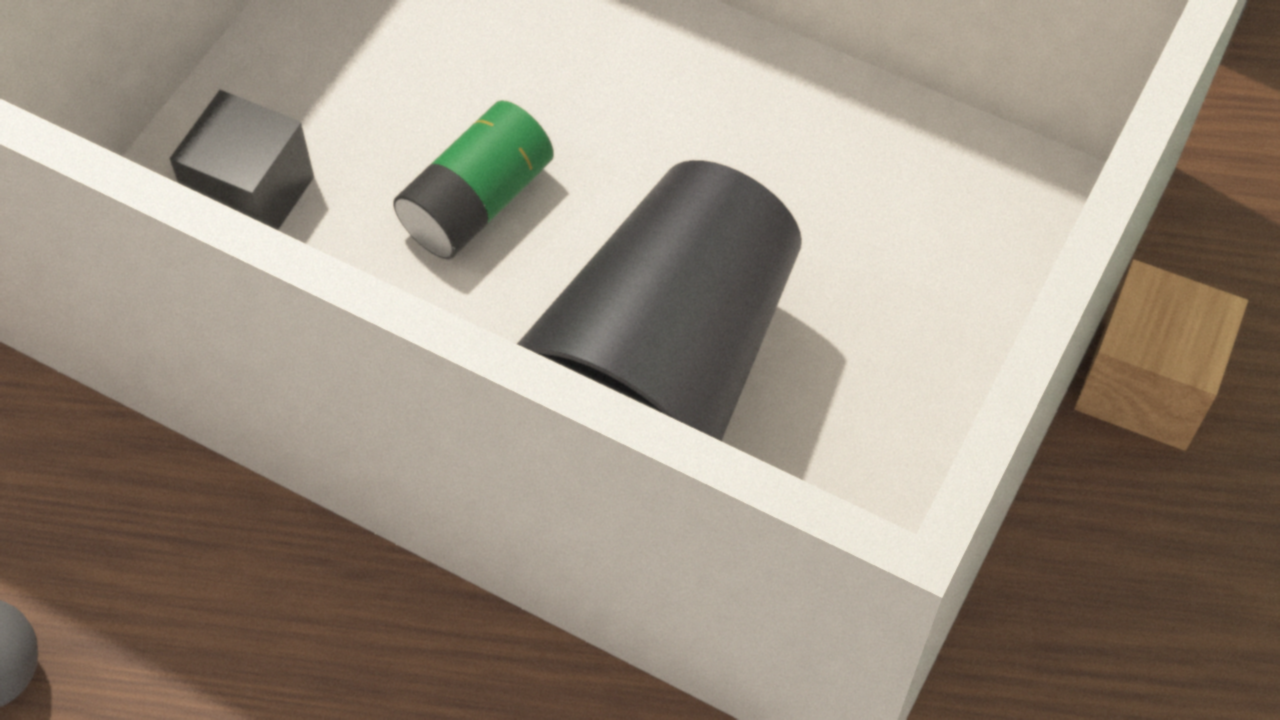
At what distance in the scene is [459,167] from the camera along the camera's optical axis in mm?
750

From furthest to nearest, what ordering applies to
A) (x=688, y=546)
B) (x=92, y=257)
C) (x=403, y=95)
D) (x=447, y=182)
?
1. (x=403, y=95)
2. (x=447, y=182)
3. (x=92, y=257)
4. (x=688, y=546)

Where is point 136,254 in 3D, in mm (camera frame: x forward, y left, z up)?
(607, 160, 34)

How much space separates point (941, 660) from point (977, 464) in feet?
0.56

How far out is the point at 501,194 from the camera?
75.8cm

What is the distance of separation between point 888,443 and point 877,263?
0.267 feet

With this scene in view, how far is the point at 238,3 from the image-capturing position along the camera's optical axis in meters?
0.82

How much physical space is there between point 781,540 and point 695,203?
0.19 meters

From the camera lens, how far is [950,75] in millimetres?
798

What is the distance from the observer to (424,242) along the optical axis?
76.5cm

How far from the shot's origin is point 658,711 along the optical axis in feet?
2.22

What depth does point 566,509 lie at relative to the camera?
599mm

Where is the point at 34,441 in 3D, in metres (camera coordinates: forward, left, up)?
(0.730, 0.231, -0.031)

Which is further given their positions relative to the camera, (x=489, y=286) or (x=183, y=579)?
(x=489, y=286)

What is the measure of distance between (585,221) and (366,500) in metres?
0.16

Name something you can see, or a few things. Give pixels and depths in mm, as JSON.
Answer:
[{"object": "block", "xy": [245, 159], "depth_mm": 746}, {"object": "cube", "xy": [1161, 355], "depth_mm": 700}]

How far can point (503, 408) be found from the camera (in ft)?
1.84

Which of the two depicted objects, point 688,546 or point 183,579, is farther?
point 183,579
